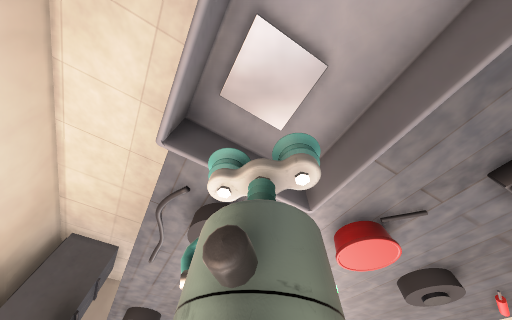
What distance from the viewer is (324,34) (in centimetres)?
25.7

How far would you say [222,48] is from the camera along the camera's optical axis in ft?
0.89

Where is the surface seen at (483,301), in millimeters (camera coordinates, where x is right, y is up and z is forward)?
(888, -552, 731)

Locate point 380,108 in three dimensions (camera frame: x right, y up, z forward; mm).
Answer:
(190, 79, 286)

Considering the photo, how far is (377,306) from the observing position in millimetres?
799

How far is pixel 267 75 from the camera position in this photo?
0.908ft

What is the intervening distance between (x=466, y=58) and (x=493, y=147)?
0.28 metres

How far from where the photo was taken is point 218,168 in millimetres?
121

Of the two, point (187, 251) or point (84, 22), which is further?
point (84, 22)

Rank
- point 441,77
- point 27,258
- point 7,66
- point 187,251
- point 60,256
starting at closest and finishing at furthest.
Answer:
point 187,251
point 441,77
point 7,66
point 27,258
point 60,256

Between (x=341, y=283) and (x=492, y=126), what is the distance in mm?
638

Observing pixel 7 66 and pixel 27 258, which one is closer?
pixel 7 66

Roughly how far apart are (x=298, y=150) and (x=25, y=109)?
151.5cm

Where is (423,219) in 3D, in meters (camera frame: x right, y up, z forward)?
(0.425, -0.151, 0.475)

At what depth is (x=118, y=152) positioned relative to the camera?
1.30m

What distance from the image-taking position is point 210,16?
19.6cm

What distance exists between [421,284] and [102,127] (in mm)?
1726

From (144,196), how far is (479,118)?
1.83 m

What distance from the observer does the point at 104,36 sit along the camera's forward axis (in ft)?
2.99

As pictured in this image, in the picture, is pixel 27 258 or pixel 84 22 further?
pixel 27 258

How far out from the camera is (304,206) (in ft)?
1.07

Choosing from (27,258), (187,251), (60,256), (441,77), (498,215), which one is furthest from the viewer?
(60,256)

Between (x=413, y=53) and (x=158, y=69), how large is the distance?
108.1 centimetres
